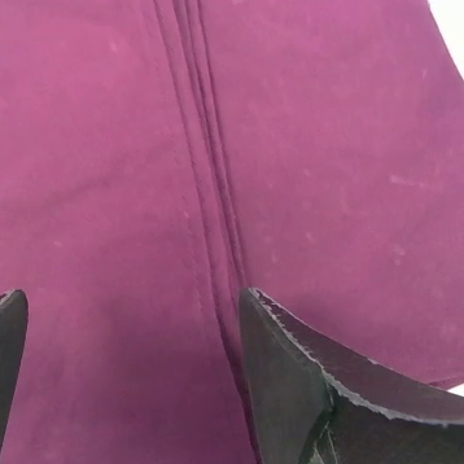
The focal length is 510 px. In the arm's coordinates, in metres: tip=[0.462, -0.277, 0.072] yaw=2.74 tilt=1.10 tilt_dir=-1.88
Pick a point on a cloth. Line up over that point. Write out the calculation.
Cloth: pixel (140, 109)
Going straight down, the gripper lands at: (148, 303)
Offset right in the image ~ -0.003 m
Offset up in the image ~ 0.069 m
Image right, in the arm's axes = (cos(yaw), sin(yaw)) = (cos(2.74), sin(2.74)) = (-0.920, 0.391)
Image up, in the arm's axes = (-sin(yaw), cos(yaw)) = (-0.391, -0.920)
Move = offset right * image right + offset up * image up = -0.003 * (-0.920, 0.391) + 0.069 * (-0.391, -0.920) = (-0.024, -0.065) m
Goal = tip + move = (0.462, -0.277) + (-0.024, -0.065) = (0.438, -0.342) m
Distance to move = sqrt((-0.024)**2 + (-0.065)**2) = 0.069 m
Lined up before moving (within 0.02 m)? 0.069 >= 0.02, so no
